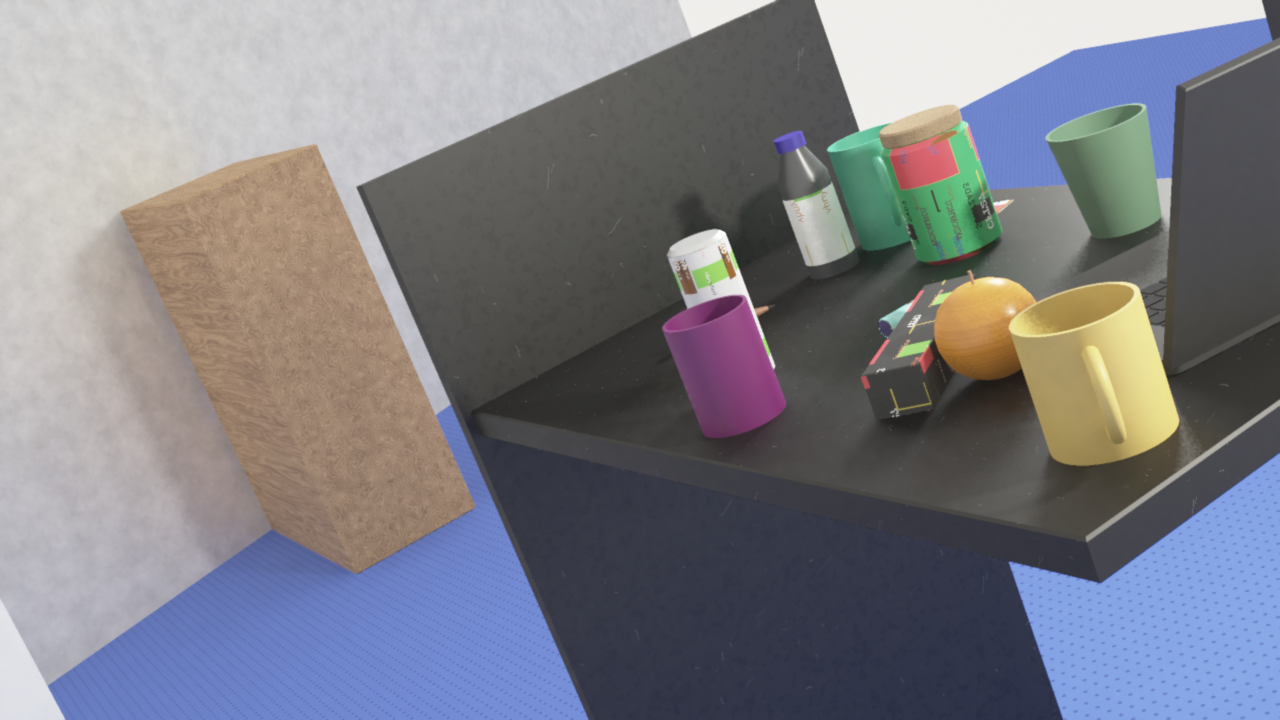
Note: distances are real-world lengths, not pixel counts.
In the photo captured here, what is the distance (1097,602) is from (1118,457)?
5.560 feet

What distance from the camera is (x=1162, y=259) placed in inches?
48.01

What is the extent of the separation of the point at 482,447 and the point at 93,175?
10.515 feet

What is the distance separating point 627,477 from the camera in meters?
1.73

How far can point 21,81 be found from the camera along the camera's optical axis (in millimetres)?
4325

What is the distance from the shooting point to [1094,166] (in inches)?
52.53

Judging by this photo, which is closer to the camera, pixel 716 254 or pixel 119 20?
pixel 716 254

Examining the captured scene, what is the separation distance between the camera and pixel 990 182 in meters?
5.49

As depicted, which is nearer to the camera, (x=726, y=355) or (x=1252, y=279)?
(x=1252, y=279)

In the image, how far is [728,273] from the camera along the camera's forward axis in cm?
132.4

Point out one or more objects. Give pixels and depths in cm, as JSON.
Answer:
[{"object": "cup", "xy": [1109, 169], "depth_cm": 133.2}, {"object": "mug", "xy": [1095, 373], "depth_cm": 89.5}]

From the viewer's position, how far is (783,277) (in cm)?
166.6

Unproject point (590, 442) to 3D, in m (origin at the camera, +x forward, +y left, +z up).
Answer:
(1.396, 0.044, -0.074)

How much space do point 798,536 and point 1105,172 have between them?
0.66 meters

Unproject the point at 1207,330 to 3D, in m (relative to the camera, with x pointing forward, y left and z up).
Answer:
(1.015, -0.369, 0.019)

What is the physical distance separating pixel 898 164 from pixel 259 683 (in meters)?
2.58

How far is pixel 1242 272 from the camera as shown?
998mm

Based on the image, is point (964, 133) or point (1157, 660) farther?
point (1157, 660)
